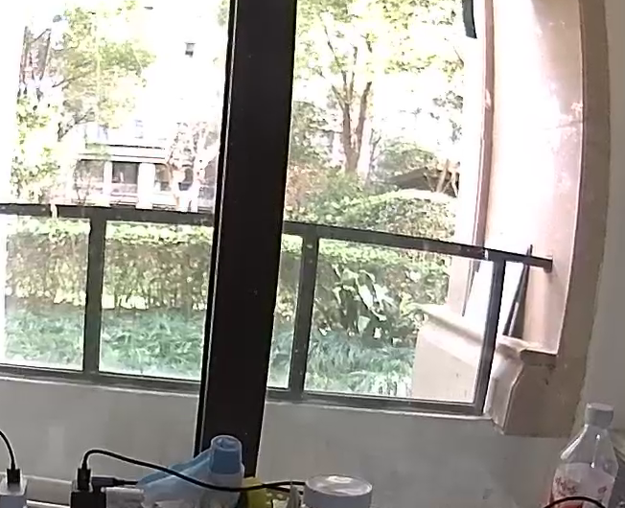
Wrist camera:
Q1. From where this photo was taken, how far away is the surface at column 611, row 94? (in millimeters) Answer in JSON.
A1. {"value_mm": 1252}

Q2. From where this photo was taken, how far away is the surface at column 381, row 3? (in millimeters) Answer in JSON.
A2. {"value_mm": 1063}

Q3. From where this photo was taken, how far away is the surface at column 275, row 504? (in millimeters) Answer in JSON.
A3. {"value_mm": 523}

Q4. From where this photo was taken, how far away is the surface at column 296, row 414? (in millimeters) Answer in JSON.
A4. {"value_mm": 1100}

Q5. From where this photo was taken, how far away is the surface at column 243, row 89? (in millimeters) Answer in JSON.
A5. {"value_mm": 616}

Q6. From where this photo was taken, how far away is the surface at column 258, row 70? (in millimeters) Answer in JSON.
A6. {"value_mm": 617}

